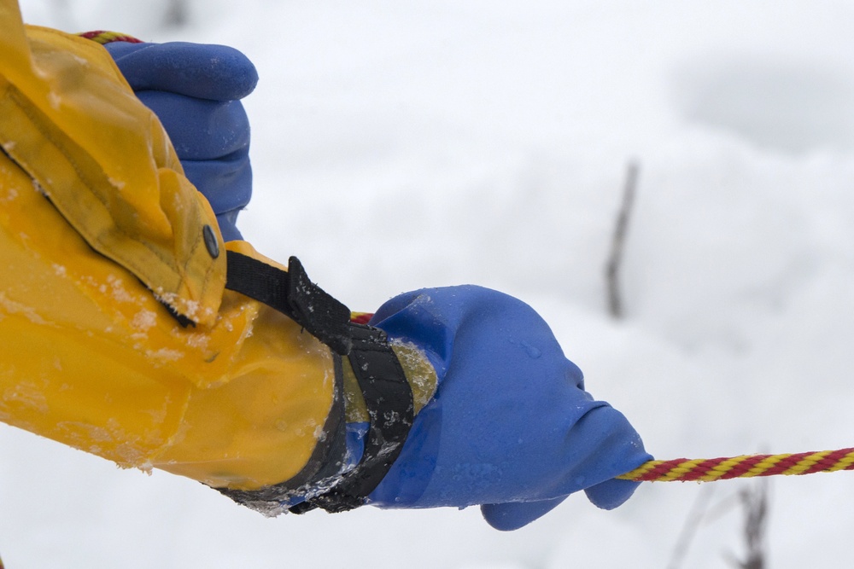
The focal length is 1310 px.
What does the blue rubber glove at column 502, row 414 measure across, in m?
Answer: ~0.128 m
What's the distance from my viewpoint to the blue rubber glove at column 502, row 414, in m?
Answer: ~0.699 m
